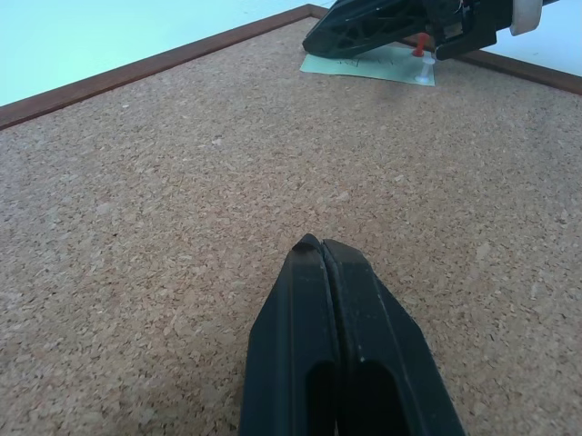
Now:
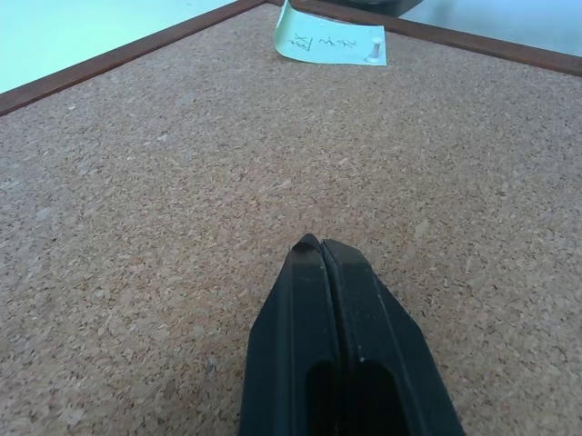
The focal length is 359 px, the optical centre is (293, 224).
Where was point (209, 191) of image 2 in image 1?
[267, 197]
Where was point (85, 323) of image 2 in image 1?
[150, 322]
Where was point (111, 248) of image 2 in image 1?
[172, 247]
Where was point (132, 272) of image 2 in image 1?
[194, 274]
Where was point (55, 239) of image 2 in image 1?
[115, 234]
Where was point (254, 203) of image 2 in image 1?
[312, 212]
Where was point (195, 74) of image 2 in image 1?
[246, 82]
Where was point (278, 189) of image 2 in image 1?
[336, 201]
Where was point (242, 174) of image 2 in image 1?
[299, 183]
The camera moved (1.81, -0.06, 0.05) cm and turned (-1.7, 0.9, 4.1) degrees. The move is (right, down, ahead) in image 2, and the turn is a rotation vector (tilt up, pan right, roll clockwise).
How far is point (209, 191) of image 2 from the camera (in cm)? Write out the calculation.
Match in image 1: (267, 197)
Lens distortion: small
Corrected for the turn = (267, 197) rotated by (1.7, -0.9, -4.1) degrees = (259, 188)
Shift in x = 259 - 209 = 50 px
Pixels from centre = 259 - 293 = -34 px
Depth = (focal length * move right - pixels from centre * move ahead) / shift = (359 * 1.81 - (-34) * 0.05) / 50 = (649.79 - (-1.7)) / 50 = 651.49 / 50 = 13.0 cm
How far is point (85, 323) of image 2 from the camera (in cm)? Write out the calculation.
Match in image 1: (150, 322)
Lens distortion: small
Corrected for the turn = (150, 322) rotated by (1.7, -0.9, -4.1) degrees = (152, 321)
Shift in x = 152 - 85 = 67 px
Pixels from centre = 152 - 293 = -141 px
Depth = (focal length * move right - pixels from centre * move ahead) / shift = (359 * 1.81 - (-141) * 0.05) / 67 = (649.79 - (-7.05)) / 67 = 656.84 / 67 = 9.8 cm
